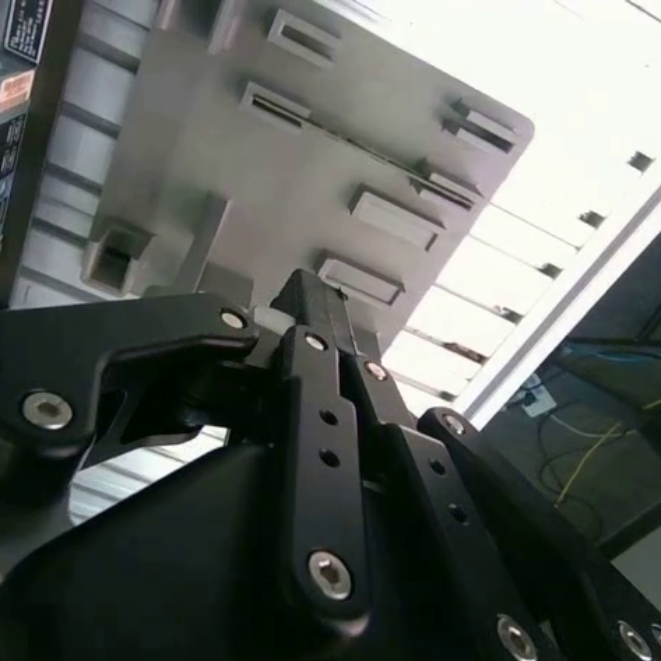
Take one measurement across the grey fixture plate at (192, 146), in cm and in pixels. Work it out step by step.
True size ≈ 21.6 cm
Opposite edges: (125, 119), (472, 221)
Apparent size = √((472 - 125)² + (221 - 119)²) = 362 px
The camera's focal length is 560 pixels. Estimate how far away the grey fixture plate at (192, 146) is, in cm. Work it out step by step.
Depth = focal length · true size / apparent size = 560 · 21.6 / 362 = 33.4 cm
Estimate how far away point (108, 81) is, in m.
0.314
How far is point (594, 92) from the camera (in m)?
0.306
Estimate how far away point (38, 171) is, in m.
0.326
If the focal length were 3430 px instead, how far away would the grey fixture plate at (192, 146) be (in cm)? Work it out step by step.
Depth = focal length · true size / apparent size = 3430 · 21.6 / 362 = 204.7 cm
